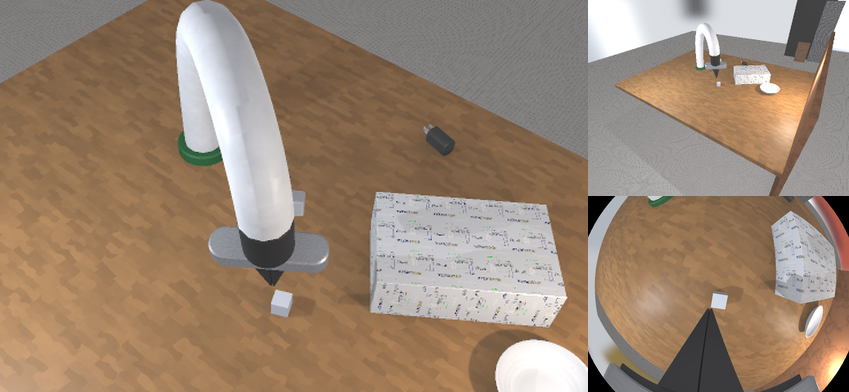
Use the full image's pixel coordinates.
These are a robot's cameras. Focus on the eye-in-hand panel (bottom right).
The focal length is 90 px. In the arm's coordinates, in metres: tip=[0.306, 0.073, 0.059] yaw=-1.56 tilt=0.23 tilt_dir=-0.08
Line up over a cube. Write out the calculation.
Cube: pixel (719, 300)
Going straight down, the gripper lands at: (711, 302)
Offset right in the picture: about 0.013 m
Offset up in the picture: about 0.004 m
Picture right, in the arm's axes = (cos(yaw), sin(yaw)) = (cos(-1.56), sin(-1.56)) = (0.011, -1.000)
Picture up, in the arm's axes = (-sin(yaw), cos(yaw)) = (1.000, 0.011)
Move = offset right * picture right + offset up * picture up = 0.013 * (0.011, -1.000) + 0.004 * (1.000, 0.011) = (0.004, -0.013) m
New position = tip + move = (0.306, 0.073) + (0.004, -0.013) = (0.310, 0.060) m
Distance to move = sqrt(0.004^2 + (-0.013)^2) = 0.014 m
Lined up before moving (within 0.02 m)? 0.014 < 0.02, so yes
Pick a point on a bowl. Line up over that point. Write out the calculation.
Bowl: pixel (813, 321)
Going straight down, the gripper lands at: (711, 302)
Offset right in the picture: about 0.401 m
Offset up in the picture: about -0.106 m
Picture right, in the arm's axes = (cos(yaw), sin(yaw)) = (cos(-1.56), sin(-1.56)) = (0.011, -1.000)
Picture up, in the arm's axes = (-sin(yaw), cos(yaw)) = (1.000, 0.011)
Move = offset right * picture right + offset up * picture up = 0.401 * (0.011, -1.000) + (-0.106) * (1.000, 0.011) = (-0.102, -0.402) m
New position = tip + move = (0.306, 0.073) + (-0.102, -0.402) = (0.204, -0.329) m
Distance to move = sqrt((-0.102)^2 + (-0.402)^2) = 0.415 m
Lined up before moving (within 0.02 m)? 0.415 >= 0.02, so no
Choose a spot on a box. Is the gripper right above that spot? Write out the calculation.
Box: pixel (801, 262)
Going straight down, the gripper lands at: (711, 302)
Offset right in the picture: about 0.139 m
Offset up in the picture: about 0.073 m
Picture right, in the arm's axes = (cos(yaw), sin(yaw)) = (cos(-1.56), sin(-1.56)) = (0.011, -1.000)
Picture up, in the arm's axes = (-sin(yaw), cos(yaw)) = (1.000, 0.011)
Move = offset right * picture right + offset up * picture up = 0.139 * (0.011, -1.000) + 0.073 * (1.000, 0.011) = (0.075, -0.138) m
New position = tip + move = (0.306, 0.073) + (0.075, -0.138) = (0.381, -0.065) m
Distance to move = sqrt(0.075^2 + (-0.138)^2) = 0.157 m
Lined up (within 0.02 m)? 0.157 >= 0.02, so no
